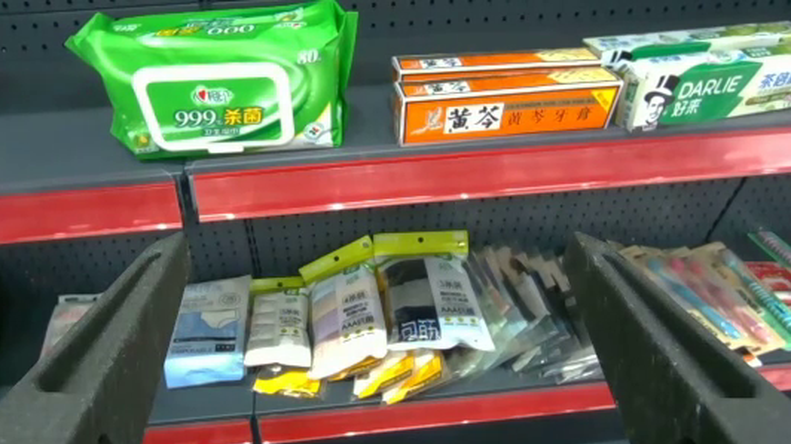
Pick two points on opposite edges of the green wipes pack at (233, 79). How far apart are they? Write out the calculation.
True size ~ 18.4 cm
Endpoints: (105, 87), (349, 72)
Size in pixels = sqrt((349 - 105)**2 + (87 - 72)**2) = 244 px
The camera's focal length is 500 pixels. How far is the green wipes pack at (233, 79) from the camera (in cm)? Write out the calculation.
Distance = focal length * true size / size in pixels = 500 * 18.4 / 244 = 37.7 cm
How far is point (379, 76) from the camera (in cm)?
53.8
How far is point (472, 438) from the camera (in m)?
1.08
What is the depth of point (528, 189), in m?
0.44
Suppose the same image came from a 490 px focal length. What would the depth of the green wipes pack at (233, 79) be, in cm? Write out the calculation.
Distance = focal length * true size / size in pixels = 490 * 18.4 / 244 = 37.0 cm
